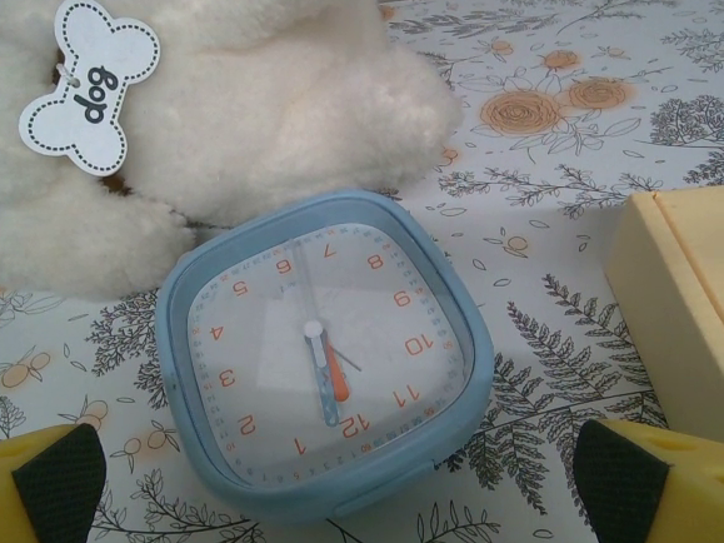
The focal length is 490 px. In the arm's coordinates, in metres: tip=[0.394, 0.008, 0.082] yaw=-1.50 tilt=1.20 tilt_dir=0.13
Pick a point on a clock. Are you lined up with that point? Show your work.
Clock: at (318, 355)
Where the gripper would land if lowered straight down: (359, 501)
Offset right in the image ≈ -0.010 m
Offset up in the image ≈ 0.040 m
Image right, in the arm's axes = (cos(yaw), sin(yaw)) = (cos(-1.50), sin(-1.50)) = (0.071, -0.997)
Image up, in the arm's axes = (-sin(yaw), cos(yaw)) = (0.997, 0.071)
Move = offset right * image right + offset up * image up = -0.010 * (0.071, -0.997) + 0.040 * (0.997, 0.071) = (0.039, 0.013) m
New position = tip + move = (0.394, 0.008) + (0.039, 0.013) = (0.433, 0.021) m
Distance to move = sqrt(0.039^2 + 0.013^2) = 0.041 m
Lined up (within 0.02 m)? 0.041 >= 0.02, so no
